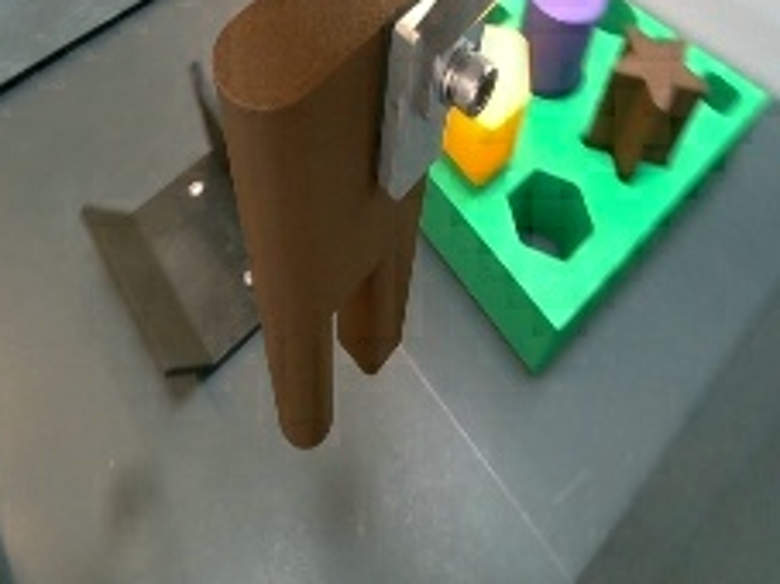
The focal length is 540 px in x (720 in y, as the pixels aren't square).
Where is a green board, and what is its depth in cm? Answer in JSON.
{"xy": [524, 279], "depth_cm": 31.6}
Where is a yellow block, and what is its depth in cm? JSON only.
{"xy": [486, 142], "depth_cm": 31.3}
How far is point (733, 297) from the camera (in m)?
0.361
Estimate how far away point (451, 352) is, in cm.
35.3
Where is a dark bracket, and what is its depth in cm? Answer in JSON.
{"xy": [180, 262], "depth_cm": 38.2}
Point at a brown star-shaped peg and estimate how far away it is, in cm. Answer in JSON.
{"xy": [651, 97], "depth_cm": 30.8}
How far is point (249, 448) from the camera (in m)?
0.331
